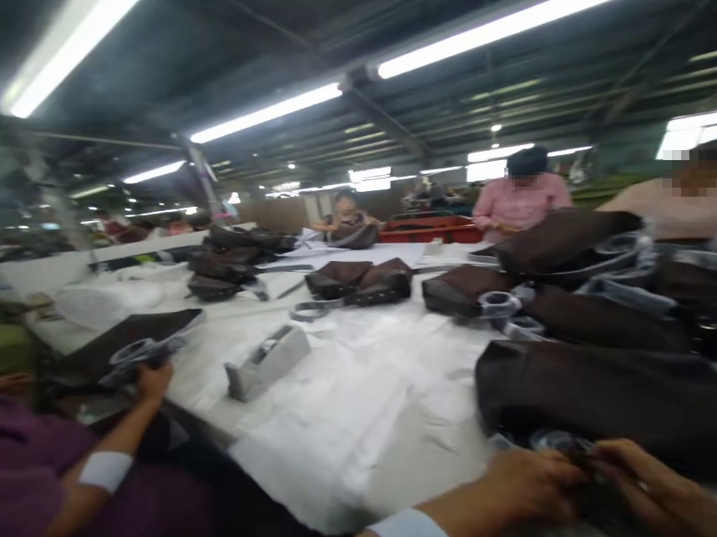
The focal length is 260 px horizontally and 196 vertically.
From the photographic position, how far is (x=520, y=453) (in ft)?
1.067

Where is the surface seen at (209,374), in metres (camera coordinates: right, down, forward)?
(-0.358, 0.339, 0.573)

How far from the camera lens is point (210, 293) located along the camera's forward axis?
1.035 m

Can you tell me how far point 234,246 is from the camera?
1.486m

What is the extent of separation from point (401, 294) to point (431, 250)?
0.738 m

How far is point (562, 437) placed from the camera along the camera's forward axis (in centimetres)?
36.1

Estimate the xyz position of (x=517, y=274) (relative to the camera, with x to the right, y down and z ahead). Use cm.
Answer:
(46.6, 2.8, 83.8)

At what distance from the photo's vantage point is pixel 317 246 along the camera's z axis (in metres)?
1.827

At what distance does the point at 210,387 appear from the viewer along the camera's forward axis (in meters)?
0.529

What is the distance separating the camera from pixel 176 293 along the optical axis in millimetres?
1197

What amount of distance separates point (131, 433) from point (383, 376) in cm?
44.7

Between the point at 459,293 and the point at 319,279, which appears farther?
the point at 319,279

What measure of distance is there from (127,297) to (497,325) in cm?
130.1

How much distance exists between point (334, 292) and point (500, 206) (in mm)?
1389

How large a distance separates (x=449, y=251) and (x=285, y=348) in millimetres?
1168

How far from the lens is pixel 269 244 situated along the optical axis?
154.9 centimetres

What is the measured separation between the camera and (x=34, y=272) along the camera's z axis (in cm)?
103.9

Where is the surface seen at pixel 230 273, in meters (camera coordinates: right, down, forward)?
(-0.592, 0.033, 1.144)

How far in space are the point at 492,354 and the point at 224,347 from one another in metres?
0.632

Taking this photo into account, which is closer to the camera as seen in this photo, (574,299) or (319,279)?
(574,299)
